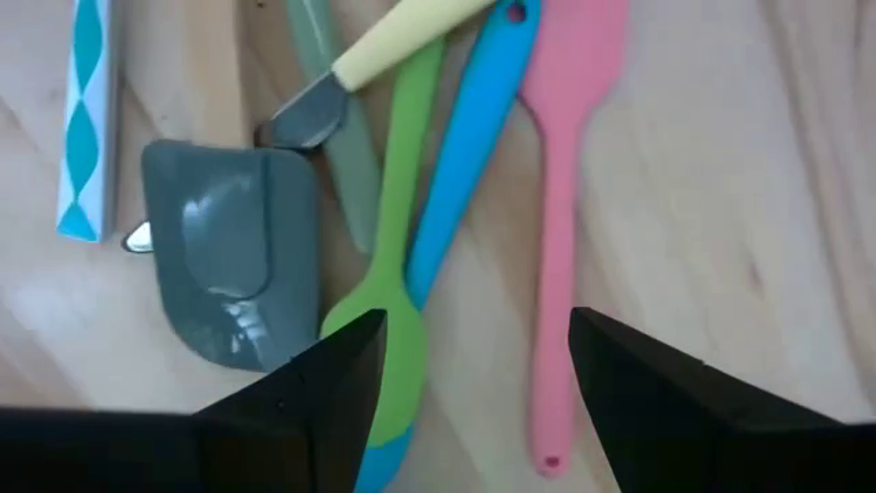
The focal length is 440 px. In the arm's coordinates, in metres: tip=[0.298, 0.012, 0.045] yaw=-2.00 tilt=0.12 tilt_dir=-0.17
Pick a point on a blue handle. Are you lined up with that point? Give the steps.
Blue handle: at (503, 48)
Where the gripper would land: (471, 258)
Error right in the picture ~ 0.008 m
Error up in the picture ~ 0.072 m
Picture right, in the arm's axes = (cos(yaw), sin(yaw)) = (cos(-2.00), sin(-2.00)) = (-0.416, -0.909)
Picture up, in the arm's axes = (-sin(yaw), cos(yaw)) = (0.909, -0.416)
Move = error right * picture right + error up * picture up = 0.008 * (-0.416, -0.909) + 0.072 * (0.909, -0.416) = (0.062, -0.037) m
Target = tip + move = (0.298, 0.012) + (0.062, -0.037) = (0.360, -0.025) m
Distance to move = sqrt(0.062**2 + (-0.037)**2) = 0.072 m
Lined up (within 0.02 m)? 0.072 >= 0.02, so no
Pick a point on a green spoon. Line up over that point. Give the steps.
Green spoon: at (381, 292)
Where the gripper would land: (471, 258)
Error right in the picture ~ -0.032 m
Error up in the picture ~ -0.008 m
Picture right, in the arm's axes = (cos(yaw), sin(yaw)) = (cos(-2.00), sin(-2.00)) = (-0.416, -0.909)
Picture up, in the arm's axes = (-sin(yaw), cos(yaw)) = (0.909, -0.416)
Move = error right * picture right + error up * picture up = -0.032 * (-0.416, -0.909) + (-0.008) * (0.909, -0.416) = (0.006, 0.032) m
Target = tip + move = (0.298, 0.012) + (0.006, 0.032) = (0.304, 0.044) m
Distance to move = sqrt(0.006**2 + 0.032**2) = 0.033 m
Lined up to begin with (within 0.02 m)? 0.033 >= 0.02, so no
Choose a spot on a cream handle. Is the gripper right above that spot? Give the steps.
Cream handle: at (216, 108)
Where the gripper would land: (471, 258)
Error right in the picture ~ -0.091 m
Error up in the picture ~ 0.055 m
Picture right, in the arm's axes = (cos(yaw), sin(yaw)) = (cos(-2.00), sin(-2.00)) = (-0.416, -0.909)
Picture up, in the arm's axes = (-sin(yaw), cos(yaw)) = (0.909, -0.416)
Move = error right * picture right + error up * picture up = -0.091 * (-0.416, -0.909) + 0.055 * (0.909, -0.416) = (0.088, 0.060) m
Target = tip + move = (0.298, 0.012) + (0.088, 0.060) = (0.386, 0.072) m
Distance to move = sqrt(0.088**2 + 0.060**2) = 0.107 m
Lined up (within 0.02 m)? 0.107 >= 0.02, so no
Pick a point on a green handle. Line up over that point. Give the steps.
Green handle: at (348, 145)
Where the gripper would land: (471, 258)
Error right in the picture ~ -0.043 m
Error up in the picture ~ 0.042 m
Picture right, in the arm's axes = (cos(yaw), sin(yaw)) = (cos(-2.00), sin(-2.00)) = (-0.416, -0.909)
Picture up, in the arm's axes = (-sin(yaw), cos(yaw)) = (0.909, -0.416)
Move = error right * picture right + error up * picture up = -0.043 * (-0.416, -0.909) + 0.042 * (0.909, -0.416) = (0.056, 0.022) m
Target = tip + move = (0.298, 0.012) + (0.056, 0.022) = (0.354, 0.034) m
Distance to move = sqrt(0.056**2 + 0.022**2) = 0.060 m
Lined up to begin with (within 0.02 m)? 0.060 >= 0.02, so no
